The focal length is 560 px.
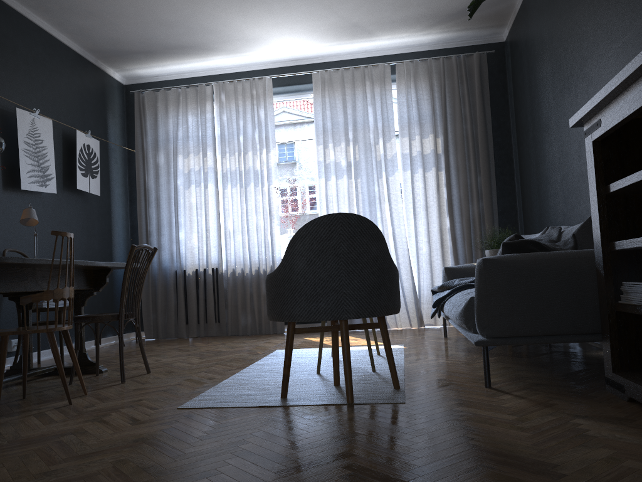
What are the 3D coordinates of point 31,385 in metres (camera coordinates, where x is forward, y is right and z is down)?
(3.35, -1.75, 0.82)

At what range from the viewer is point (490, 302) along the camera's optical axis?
98.2 inches

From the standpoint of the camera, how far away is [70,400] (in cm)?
269

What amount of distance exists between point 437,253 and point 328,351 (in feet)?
6.71

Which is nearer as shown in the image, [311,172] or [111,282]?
[111,282]

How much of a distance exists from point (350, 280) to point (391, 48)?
14.3 feet

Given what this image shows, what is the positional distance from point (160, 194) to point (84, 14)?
1.98 meters

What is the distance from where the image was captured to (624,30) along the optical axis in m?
2.92

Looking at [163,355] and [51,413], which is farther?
[163,355]

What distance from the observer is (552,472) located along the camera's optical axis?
4.69ft

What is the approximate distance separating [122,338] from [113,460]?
1657 millimetres

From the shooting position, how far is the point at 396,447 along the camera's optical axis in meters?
1.72

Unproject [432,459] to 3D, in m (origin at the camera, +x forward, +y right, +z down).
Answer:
(1.59, 0.32, 0.60)

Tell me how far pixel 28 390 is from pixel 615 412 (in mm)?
2981

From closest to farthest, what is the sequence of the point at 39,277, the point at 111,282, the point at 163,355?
1. the point at 39,277
2. the point at 163,355
3. the point at 111,282

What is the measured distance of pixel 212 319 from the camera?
6.00 meters

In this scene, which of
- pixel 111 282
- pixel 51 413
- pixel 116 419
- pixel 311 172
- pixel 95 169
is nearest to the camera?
pixel 116 419

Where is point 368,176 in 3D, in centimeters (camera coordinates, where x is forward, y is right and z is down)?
(580, 50, -77)

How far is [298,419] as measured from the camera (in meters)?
2.14

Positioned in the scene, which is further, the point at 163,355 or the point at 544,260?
the point at 163,355

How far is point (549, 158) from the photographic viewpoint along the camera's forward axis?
4.49m

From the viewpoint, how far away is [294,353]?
413cm

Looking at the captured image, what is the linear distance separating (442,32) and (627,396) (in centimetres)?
456
